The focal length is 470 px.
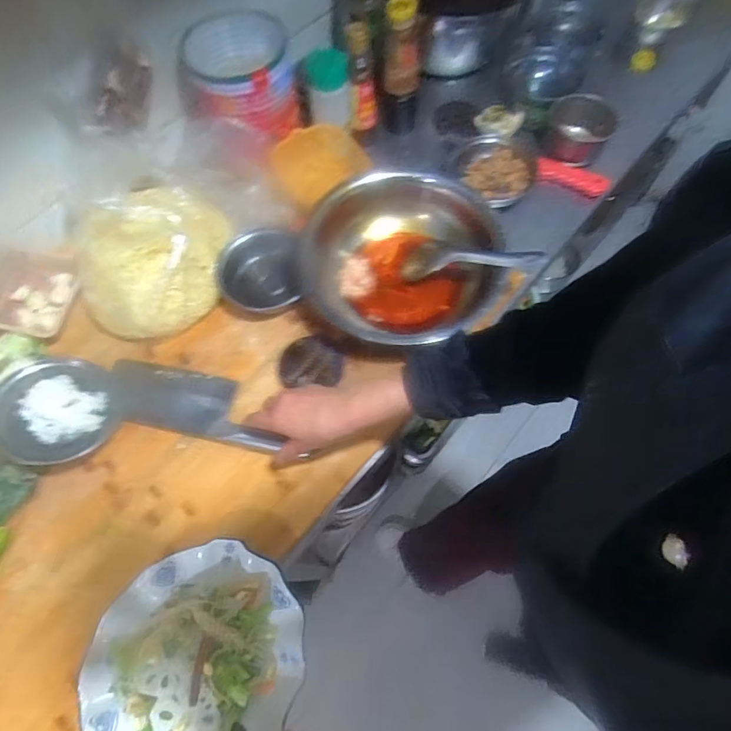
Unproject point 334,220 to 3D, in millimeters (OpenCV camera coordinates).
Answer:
(-47, -216, 698)

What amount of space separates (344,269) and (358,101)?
0.317 m

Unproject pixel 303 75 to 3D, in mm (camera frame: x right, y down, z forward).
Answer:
(-100, -468, 758)

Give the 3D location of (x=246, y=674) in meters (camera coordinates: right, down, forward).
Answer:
(-0.115, 0.299, 0.454)

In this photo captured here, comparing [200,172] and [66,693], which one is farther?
[200,172]

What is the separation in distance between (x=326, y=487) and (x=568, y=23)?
109.2cm

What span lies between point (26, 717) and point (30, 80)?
2.356 ft

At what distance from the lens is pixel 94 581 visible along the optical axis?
0.543 meters

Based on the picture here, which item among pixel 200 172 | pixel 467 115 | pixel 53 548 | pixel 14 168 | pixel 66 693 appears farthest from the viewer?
pixel 467 115

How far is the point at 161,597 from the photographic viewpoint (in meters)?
0.505

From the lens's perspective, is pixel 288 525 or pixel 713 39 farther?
pixel 713 39

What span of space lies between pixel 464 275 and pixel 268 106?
0.394 metres

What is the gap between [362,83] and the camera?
2.525 ft

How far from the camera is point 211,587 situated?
0.517 metres

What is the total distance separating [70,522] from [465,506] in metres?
0.644

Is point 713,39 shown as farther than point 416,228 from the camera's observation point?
Yes

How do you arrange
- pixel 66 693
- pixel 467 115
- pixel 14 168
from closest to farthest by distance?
1. pixel 66 693
2. pixel 14 168
3. pixel 467 115

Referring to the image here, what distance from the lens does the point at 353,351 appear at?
65.1 centimetres

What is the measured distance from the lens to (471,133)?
0.829 metres

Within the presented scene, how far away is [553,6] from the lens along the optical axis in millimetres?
970

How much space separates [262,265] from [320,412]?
312 mm

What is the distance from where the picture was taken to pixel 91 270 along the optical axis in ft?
2.104

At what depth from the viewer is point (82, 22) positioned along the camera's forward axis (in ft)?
1.877
